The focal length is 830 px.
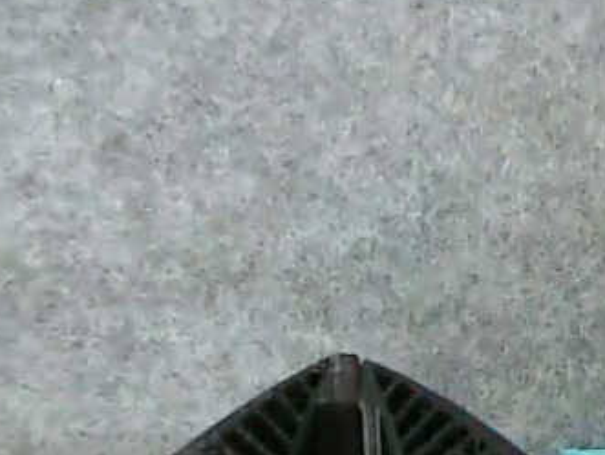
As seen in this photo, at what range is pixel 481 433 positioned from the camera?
0.11m

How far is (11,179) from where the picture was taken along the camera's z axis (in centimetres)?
16.3

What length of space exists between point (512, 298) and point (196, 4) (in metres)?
0.09

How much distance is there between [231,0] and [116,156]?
3.9 cm

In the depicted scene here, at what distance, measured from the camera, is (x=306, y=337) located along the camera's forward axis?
0.16 m

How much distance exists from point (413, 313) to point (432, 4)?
0.210ft

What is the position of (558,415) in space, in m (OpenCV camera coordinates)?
(0.050, 0.037, 0.159)

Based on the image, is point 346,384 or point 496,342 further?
point 496,342

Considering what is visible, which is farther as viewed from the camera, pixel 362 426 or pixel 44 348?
pixel 44 348

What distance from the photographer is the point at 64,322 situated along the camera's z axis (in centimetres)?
15.9

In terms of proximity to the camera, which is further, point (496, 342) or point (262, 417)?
point (496, 342)

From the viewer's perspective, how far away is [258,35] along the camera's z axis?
16.9 cm

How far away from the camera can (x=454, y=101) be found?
16.8 centimetres

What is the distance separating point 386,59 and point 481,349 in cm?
6.2

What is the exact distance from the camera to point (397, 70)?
0.17m

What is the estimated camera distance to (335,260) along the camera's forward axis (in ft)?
0.53

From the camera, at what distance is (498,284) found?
6.39 inches

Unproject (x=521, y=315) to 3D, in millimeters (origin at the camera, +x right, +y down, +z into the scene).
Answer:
(43, 17, 161)

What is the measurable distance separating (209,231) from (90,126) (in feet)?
0.10

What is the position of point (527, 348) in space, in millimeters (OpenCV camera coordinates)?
(44, 24, 160)
